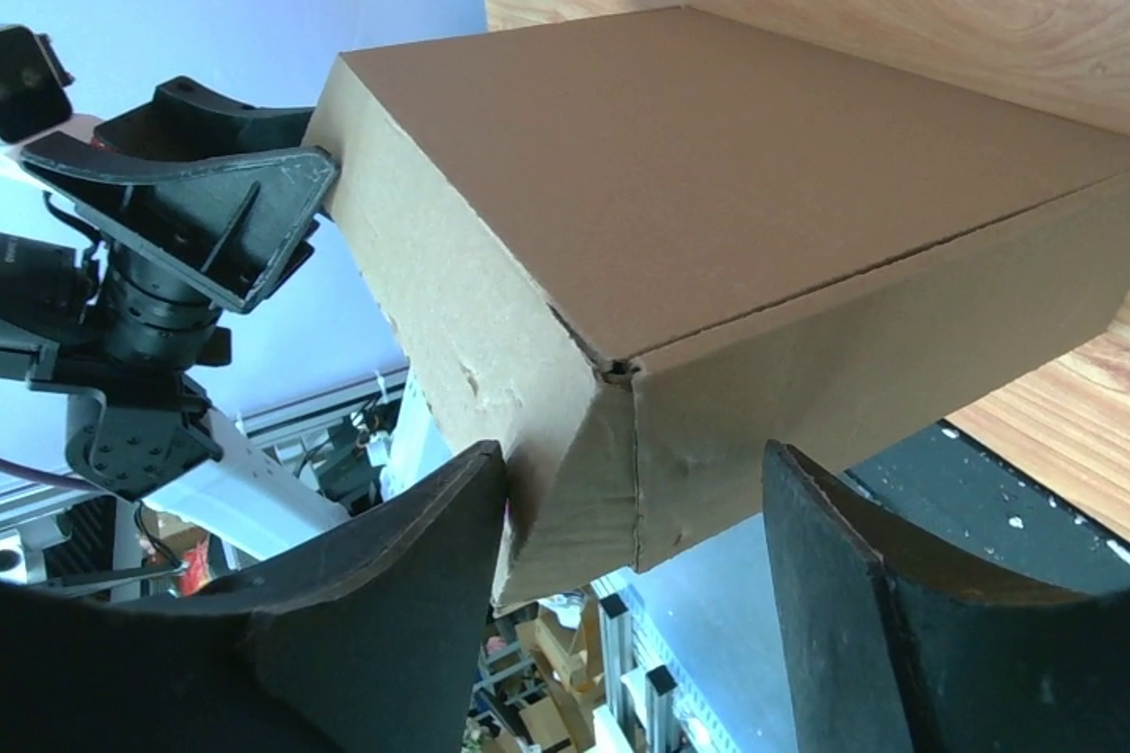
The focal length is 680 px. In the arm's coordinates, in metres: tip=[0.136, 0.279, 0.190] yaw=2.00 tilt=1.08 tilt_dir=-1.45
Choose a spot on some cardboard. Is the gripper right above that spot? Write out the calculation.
Cardboard: pixel (716, 239)
Spot straight below the gripper: (1097, 272)
Error right in the picture ≈ -0.010 m
Error up in the picture ≈ 0.040 m
Picture right, in the arm's axes = (cos(yaw), sin(yaw)) = (cos(2.00), sin(2.00)) = (-0.416, 0.909)
Picture up, in the arm's axes = (-sin(yaw), cos(yaw)) = (-0.909, -0.416)
Move = error right * picture right + error up * picture up = -0.010 * (-0.416, 0.909) + 0.040 * (-0.909, -0.416) = (-0.032, -0.026) m
New position = tip + move = (0.136, 0.279) + (-0.032, -0.026) = (0.104, 0.253) m
Length of the move = sqrt((-0.032)^2 + (-0.026)^2) = 0.041 m
Lined up (within 0.02 m)? 0.041 >= 0.02, so no
